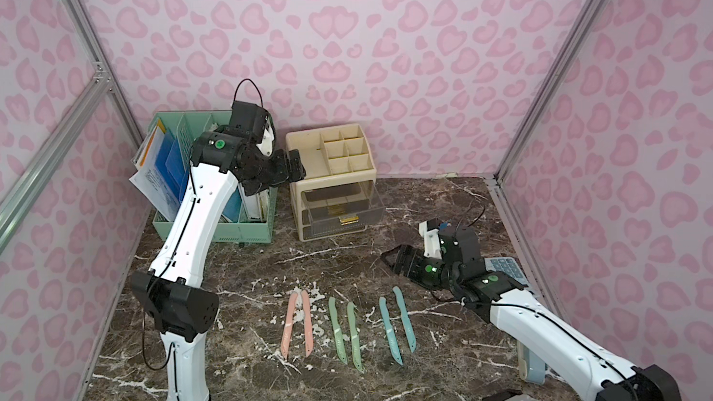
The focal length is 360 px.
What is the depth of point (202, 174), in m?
0.543
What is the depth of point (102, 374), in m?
0.838
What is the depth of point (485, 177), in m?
1.263
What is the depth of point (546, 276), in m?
1.049
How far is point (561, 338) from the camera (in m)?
0.490
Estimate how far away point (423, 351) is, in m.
0.867
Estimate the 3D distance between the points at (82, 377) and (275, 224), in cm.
62.5
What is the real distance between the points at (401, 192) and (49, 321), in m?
1.008
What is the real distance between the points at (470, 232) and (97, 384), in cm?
87.4
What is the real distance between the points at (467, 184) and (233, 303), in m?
0.849
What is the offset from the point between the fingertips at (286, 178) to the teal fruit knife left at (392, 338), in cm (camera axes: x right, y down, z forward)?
25.6, 38.6, 6.1
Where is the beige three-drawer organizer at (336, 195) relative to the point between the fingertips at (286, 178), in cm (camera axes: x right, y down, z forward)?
12.3, 3.2, 15.3
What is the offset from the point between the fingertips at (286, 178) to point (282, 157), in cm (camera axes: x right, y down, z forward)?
-0.2, -3.5, -10.3
